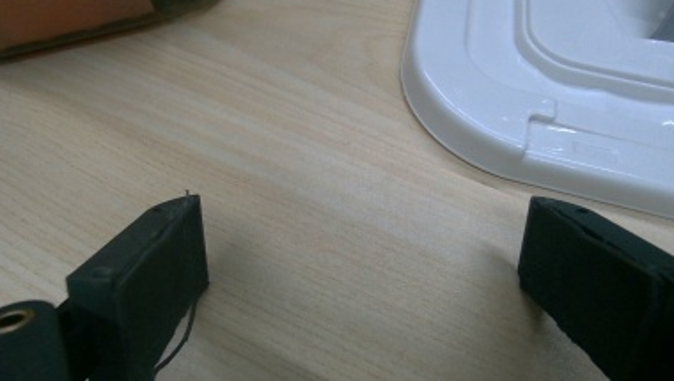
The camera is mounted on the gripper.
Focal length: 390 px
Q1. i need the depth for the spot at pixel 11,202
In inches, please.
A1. Around 4.3 in

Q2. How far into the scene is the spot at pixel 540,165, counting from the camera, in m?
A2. Around 0.109 m

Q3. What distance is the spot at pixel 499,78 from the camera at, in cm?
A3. Around 12.5 cm

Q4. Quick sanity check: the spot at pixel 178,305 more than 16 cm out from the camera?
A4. No

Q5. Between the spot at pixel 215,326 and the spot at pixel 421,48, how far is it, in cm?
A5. Around 10.2 cm

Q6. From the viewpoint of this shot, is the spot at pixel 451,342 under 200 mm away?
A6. Yes

